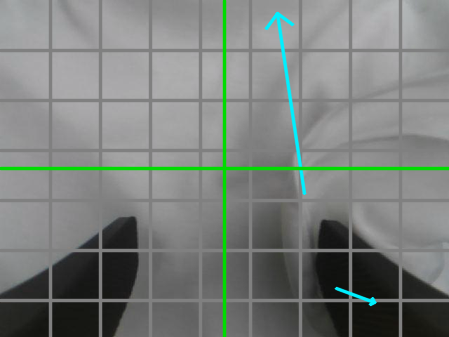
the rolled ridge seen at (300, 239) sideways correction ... right by 29 mm
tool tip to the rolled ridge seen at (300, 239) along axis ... 15 mm
